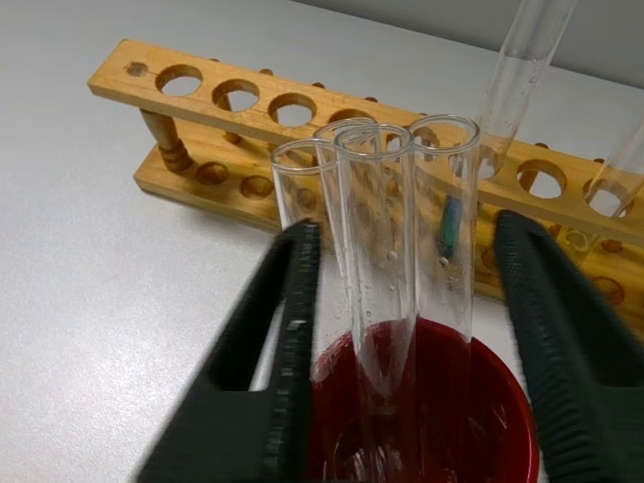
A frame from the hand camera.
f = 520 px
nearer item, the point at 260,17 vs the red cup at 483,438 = red cup at 483,438
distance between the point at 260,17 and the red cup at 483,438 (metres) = 0.38
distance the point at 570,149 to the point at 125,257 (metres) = 0.30
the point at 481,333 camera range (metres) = 0.27
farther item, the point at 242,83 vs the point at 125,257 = point at 125,257
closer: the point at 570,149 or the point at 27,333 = point at 27,333
